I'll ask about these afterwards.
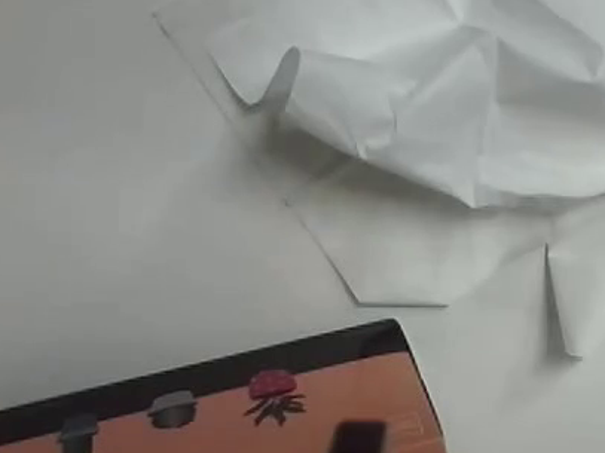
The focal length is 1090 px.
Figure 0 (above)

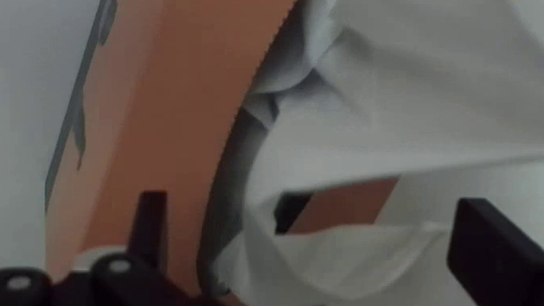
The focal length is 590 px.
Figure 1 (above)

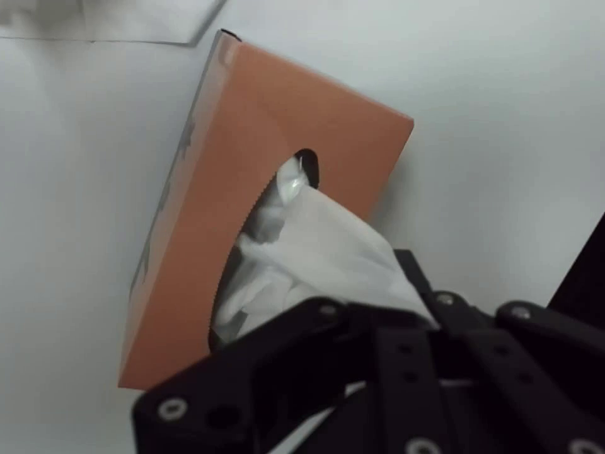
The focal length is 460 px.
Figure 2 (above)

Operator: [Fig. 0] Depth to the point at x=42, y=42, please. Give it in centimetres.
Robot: Around 52.6 cm.
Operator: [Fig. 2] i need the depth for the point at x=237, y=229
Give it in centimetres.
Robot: 28.4 cm from the camera.
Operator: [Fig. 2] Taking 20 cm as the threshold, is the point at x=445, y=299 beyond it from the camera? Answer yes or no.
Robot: No.
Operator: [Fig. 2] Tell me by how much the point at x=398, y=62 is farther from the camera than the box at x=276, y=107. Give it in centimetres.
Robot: About 13.7 cm further away.
